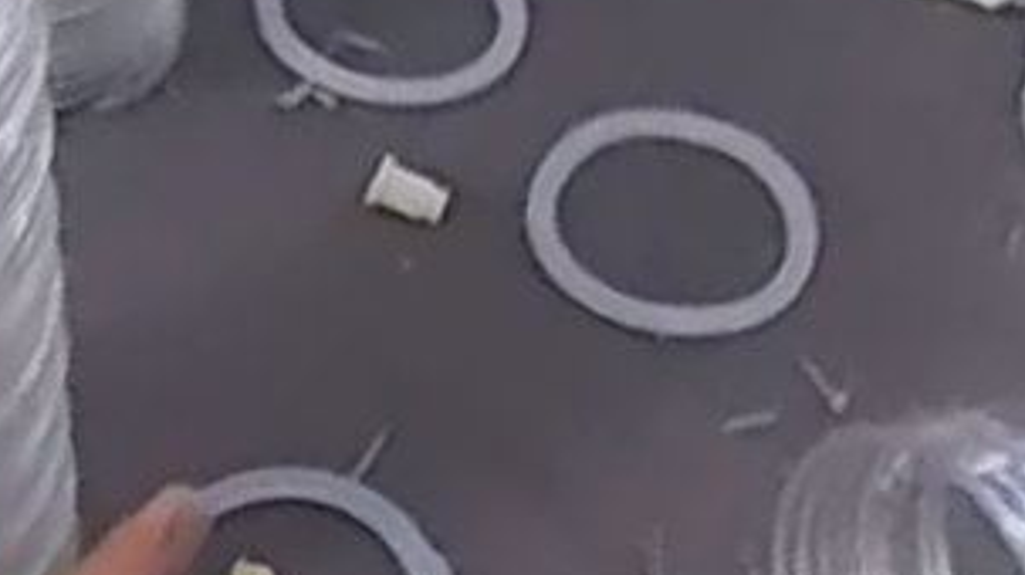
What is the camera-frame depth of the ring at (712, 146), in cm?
49.3
